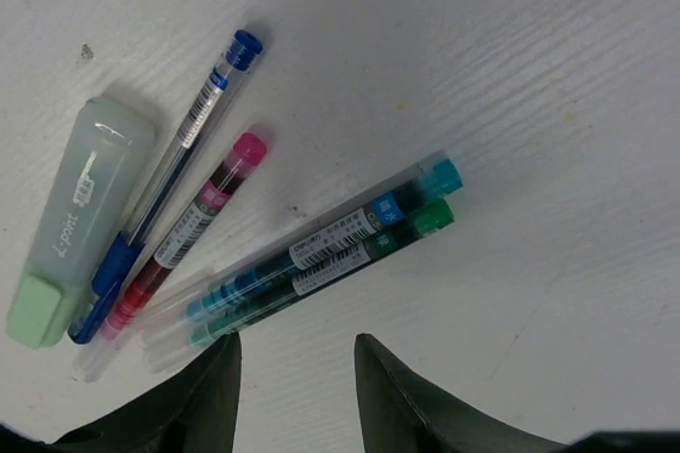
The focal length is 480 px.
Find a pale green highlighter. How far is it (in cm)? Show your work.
Position in the image: (109, 147)
Edges: (44, 212), (109, 239)
Span in pixels = √((109 - 44)² + (239 - 212)²) = 70 px
True span ≈ 2.3 cm
Distance = focal length × true span / span in pixels = 480 × 2.3 / 70 = 15.8 cm
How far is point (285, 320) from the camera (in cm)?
19.3
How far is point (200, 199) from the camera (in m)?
0.16
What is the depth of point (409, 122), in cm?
14.1
